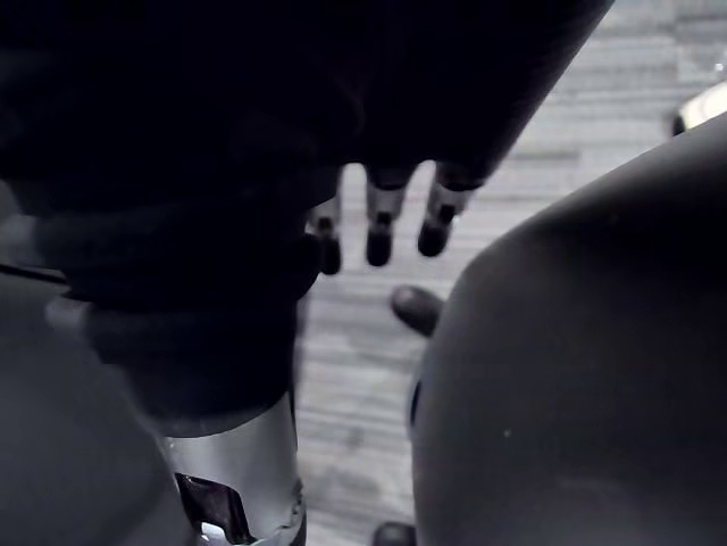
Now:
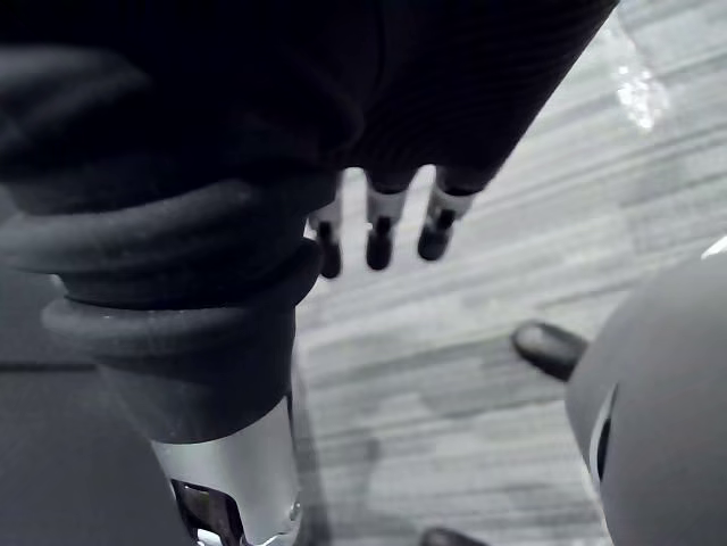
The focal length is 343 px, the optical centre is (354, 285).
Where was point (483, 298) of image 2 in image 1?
hidden
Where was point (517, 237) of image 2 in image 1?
hidden
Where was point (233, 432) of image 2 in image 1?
on the gripper
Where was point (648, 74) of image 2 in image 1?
out of view
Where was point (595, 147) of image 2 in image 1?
hidden
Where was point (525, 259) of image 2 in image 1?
hidden
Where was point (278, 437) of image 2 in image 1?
on the gripper
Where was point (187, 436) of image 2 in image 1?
on the gripper
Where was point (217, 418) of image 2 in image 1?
on the gripper
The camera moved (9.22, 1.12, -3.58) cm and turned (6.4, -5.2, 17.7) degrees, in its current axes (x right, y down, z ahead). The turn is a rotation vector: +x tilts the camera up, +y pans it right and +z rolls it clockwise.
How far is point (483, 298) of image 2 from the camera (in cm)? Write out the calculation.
In image 1: hidden, so can't triangulate
Estimated depth ≈ 55.9 cm
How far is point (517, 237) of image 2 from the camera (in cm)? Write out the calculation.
In image 1: hidden, so can't triangulate
Estimated depth ≈ 54.9 cm
